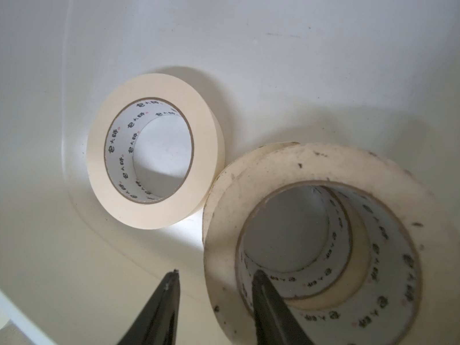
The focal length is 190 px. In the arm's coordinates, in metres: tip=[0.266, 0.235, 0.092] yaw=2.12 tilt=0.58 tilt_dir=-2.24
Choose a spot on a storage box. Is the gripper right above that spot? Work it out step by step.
Storage box: at (297, 59)
Where the gripper would land: (217, 276)
Error right in the picture ≈ 0.056 m
Error up in the picture ≈ 0.146 m
Picture right, in the arm's axes = (cos(yaw), sin(yaw)) = (cos(2.12), sin(2.12)) = (-0.522, 0.853)
Picture up, in the arm's axes = (-sin(yaw), cos(yaw)) = (-0.853, -0.522)
Move = error right * picture right + error up * picture up = 0.056 * (-0.522, 0.853) + 0.146 * (-0.853, -0.522) = (-0.154, -0.028) m
Goal = tip + move = (0.266, 0.235) + (-0.154, -0.028) = (0.112, 0.207) m
Distance to move = sqrt((-0.154)^2 + (-0.028)^2) = 0.157 m
Lined up (within 0.02 m)? 0.157 >= 0.02, so no
